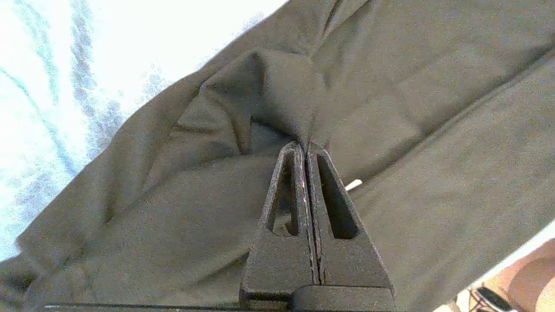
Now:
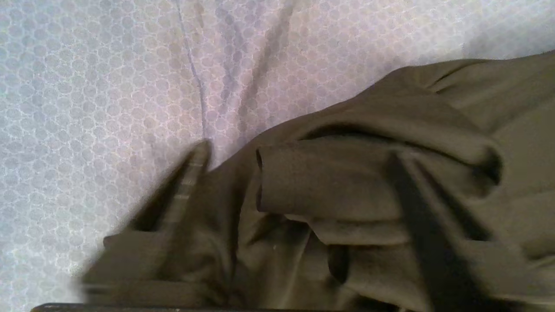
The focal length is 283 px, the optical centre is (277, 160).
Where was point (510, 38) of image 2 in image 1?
out of view
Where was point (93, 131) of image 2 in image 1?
out of view
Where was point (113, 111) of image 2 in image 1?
out of view
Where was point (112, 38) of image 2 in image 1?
out of view
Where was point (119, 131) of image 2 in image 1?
out of view
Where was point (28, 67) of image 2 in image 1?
out of view
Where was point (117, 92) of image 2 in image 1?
out of view
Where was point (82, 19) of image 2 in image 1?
out of view
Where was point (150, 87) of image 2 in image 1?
out of view
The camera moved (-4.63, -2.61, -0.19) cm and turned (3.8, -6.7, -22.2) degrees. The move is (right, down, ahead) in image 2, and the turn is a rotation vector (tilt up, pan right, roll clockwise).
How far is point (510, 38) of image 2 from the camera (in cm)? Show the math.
Match in image 1: out of view, so can't triangulate
Depth ≈ 21.5 cm
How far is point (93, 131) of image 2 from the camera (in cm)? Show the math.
Match in image 1: out of view, so can't triangulate
Depth ≈ 17.3 cm
